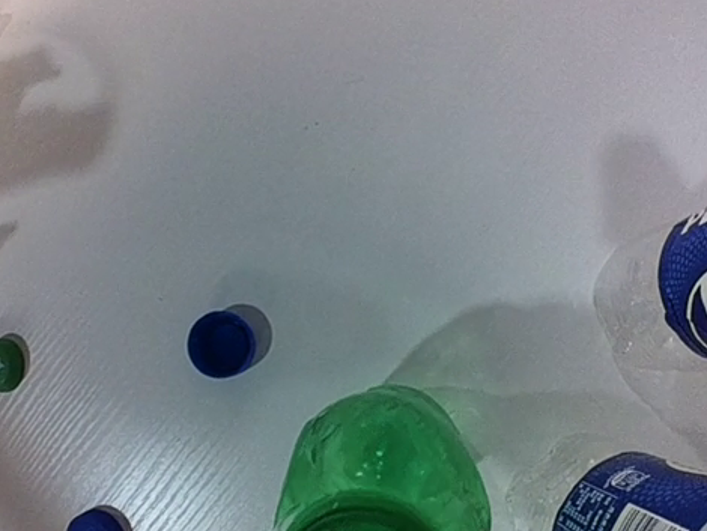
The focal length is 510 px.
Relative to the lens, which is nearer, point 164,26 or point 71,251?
point 71,251

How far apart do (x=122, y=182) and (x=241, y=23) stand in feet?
0.38

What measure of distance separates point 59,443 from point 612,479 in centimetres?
25.4

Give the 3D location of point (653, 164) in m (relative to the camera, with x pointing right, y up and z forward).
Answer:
(0.164, 0.057, 0.246)

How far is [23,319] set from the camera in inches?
9.51

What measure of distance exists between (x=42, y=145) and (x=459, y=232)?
0.799 feet

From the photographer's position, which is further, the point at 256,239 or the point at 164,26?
the point at 164,26

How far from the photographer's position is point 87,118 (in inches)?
10.46

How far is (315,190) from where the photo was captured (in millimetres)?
249

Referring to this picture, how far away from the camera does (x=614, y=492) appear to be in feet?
0.43

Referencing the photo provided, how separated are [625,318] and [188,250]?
218 mm

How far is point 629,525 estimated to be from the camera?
0.11 m

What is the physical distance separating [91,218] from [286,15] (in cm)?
15.8

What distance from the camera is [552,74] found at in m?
0.26

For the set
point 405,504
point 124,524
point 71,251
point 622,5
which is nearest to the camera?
point 405,504

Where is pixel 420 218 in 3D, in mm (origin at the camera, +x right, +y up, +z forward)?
(32, 22, 244)

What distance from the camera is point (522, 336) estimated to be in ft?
0.75

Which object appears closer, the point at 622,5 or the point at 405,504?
the point at 405,504

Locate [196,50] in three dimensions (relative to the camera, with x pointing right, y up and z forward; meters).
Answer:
(-0.090, 0.125, 0.271)

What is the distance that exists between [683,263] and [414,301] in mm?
121

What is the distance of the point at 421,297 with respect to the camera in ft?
0.77

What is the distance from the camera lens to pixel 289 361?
232mm

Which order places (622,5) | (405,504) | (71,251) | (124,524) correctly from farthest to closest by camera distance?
(622,5) → (71,251) → (124,524) → (405,504)
